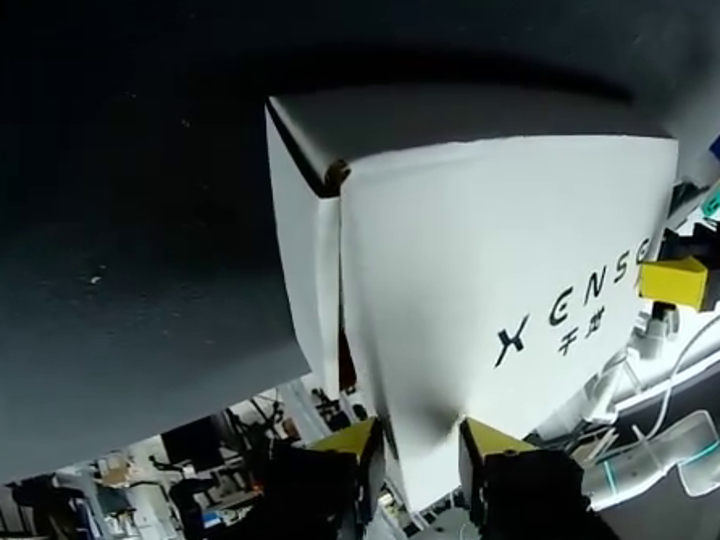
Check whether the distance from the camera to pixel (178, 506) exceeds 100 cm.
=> Yep
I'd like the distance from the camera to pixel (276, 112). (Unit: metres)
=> 0.075 m
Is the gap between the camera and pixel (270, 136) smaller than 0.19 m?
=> Yep
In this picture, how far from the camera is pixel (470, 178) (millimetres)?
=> 66 mm
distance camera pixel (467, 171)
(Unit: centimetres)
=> 6.5 cm
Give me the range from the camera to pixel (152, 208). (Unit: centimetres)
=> 8.4 cm
